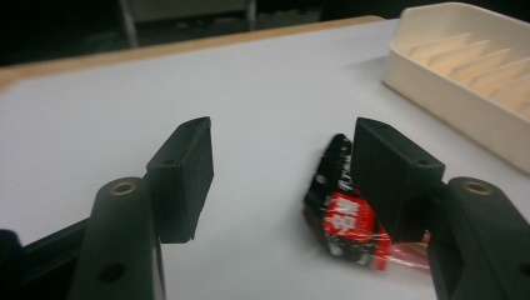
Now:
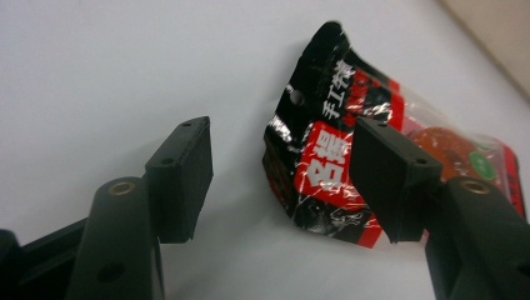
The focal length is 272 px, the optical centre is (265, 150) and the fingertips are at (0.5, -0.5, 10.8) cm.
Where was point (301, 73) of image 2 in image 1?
[323, 164]
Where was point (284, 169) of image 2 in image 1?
[316, 219]
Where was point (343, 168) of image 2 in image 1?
[356, 218]
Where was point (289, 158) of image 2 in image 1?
[320, 214]
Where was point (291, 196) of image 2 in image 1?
[323, 236]
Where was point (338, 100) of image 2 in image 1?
[349, 179]
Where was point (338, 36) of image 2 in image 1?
[345, 142]
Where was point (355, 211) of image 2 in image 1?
[367, 242]
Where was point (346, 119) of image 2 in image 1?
[356, 190]
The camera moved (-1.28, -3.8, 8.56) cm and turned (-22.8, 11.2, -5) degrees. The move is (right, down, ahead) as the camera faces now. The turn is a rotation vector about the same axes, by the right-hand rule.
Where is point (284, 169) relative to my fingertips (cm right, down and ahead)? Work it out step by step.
Match in image 1: (316, 219)
Lens distortion: small
Without the rotation = (316, 219) rotated by (22.8, -11.2, 5) degrees = (260, 110)
Disparity in y = 110 - 169 = -59 px
Pixels from centre = 110 - 150 = -40 px
Depth = (focal length * move down - pixels from centre * move ahead) / disparity = (272 * (-3.8) - (-40) * 8.56) / (-59) = (-1033.6 - (-342.4)) / (-59) = -691.2 / (-59) = 11.7 cm
Right of the camera = (x - centre x) * depth / focal length = (284 - 265) * 11.7 / 272 = 0.8 cm
Down from the camera = (y - centre y) * depth / focal length = (169 - 150) * 11.7 / 272 = 0.8 cm
Offset = (right, down, depth) - fingertips = (0.8, 0.8, 11.7) - (0.5, -0.5, 10.8) = (0.3, 1.3, 0.9) cm
Between the fingers? maybe
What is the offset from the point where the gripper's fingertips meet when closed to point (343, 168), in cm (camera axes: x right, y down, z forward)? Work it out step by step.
Match in image 1: (356, 218)
Lens distortion: small
Without the rotation = (356, 218) rotated by (22.8, -11.2, 5) degrees = (297, 112)
Disparity in y = 112 - 168 = -56 px
Pixels from centre = 112 - 150 = -38 px
Depth = (focal length * move down - pixels from centre * move ahead) / disparity = (272 * (-3.8) - (-38) * 8.56) / (-56) = (-1033.6 - (-325.28)) / (-56) = -708.32 / (-56) = 12.6 cm
Right of the camera = (x - centre x) * depth / focal length = (343 - 265) * 12.6 / 272 = 3.6 cm
Down from the camera = (y - centre y) * depth / focal length = (168 - 150) * 12.6 / 272 = 0.8 cm
Offset = (right, down, depth) - fingertips = (3.6, 0.8, 12.6) - (0.5, -0.5, 10.8) = (3.1, 1.3, 1.8) cm
Between the fingers? maybe
